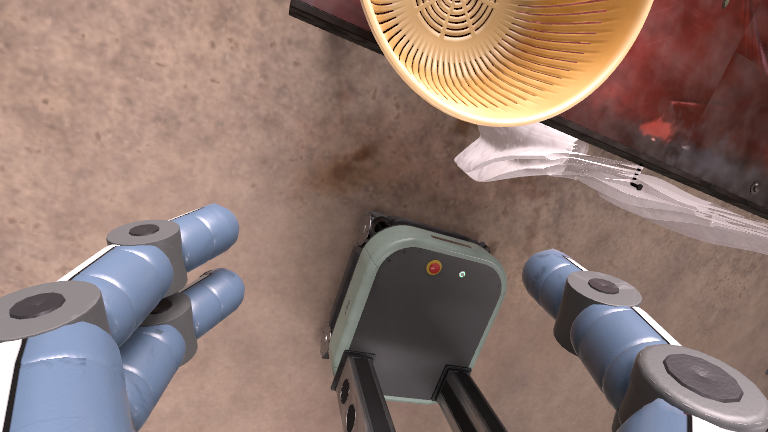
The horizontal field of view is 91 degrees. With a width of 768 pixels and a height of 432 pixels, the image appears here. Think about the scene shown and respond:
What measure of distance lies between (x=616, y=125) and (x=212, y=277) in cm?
44.4

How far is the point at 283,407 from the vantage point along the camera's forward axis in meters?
1.445

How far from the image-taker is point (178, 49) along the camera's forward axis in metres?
1.019

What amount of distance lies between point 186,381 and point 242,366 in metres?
0.187

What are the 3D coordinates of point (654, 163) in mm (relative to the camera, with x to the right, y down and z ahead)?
(318, -62, 446)

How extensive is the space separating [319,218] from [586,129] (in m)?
0.957

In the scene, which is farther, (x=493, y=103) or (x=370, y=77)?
(x=370, y=77)

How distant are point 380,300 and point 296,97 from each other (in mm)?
648

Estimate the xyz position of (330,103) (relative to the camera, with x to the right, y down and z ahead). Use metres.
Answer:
(-0.163, -0.343, 1.158)

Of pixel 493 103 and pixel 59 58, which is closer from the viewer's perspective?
pixel 493 103

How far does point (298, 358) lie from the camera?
1397 mm

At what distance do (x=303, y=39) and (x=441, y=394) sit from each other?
117.2cm

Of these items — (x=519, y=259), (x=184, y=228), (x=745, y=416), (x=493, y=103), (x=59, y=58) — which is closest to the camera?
(x=745, y=416)

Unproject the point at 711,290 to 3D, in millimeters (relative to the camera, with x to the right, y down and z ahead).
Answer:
(1608, 366, 1867)

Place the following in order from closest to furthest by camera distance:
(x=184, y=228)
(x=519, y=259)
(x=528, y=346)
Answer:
(x=184, y=228), (x=519, y=259), (x=528, y=346)

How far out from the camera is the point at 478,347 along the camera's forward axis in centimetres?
125.7

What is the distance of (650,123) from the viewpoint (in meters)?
0.427

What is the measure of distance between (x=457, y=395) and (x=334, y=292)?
1.716 ft

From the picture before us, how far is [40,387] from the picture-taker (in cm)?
4.9

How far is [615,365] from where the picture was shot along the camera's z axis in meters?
0.083

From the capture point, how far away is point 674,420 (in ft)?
0.204

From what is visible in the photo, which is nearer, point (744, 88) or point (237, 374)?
point (744, 88)

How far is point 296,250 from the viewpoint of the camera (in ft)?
4.170
